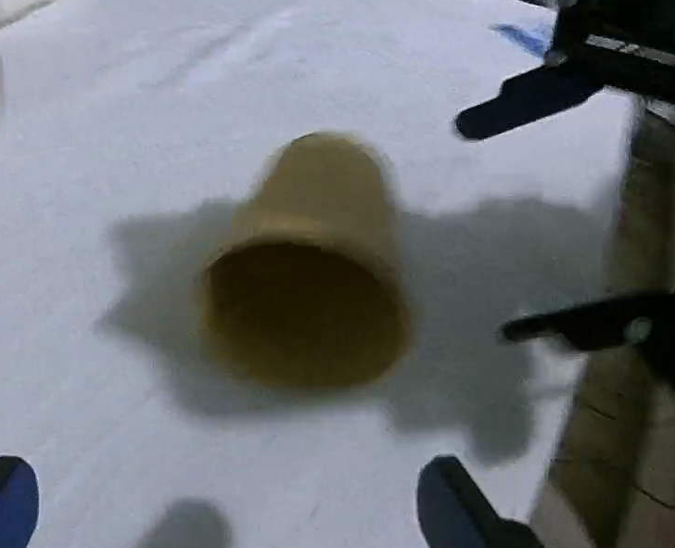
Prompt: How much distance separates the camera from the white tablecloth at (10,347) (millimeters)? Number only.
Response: 192

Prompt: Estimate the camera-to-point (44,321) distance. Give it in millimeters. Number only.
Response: 202

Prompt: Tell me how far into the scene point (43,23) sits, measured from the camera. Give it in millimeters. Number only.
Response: 352

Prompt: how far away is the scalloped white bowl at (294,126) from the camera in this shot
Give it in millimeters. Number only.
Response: not in this picture

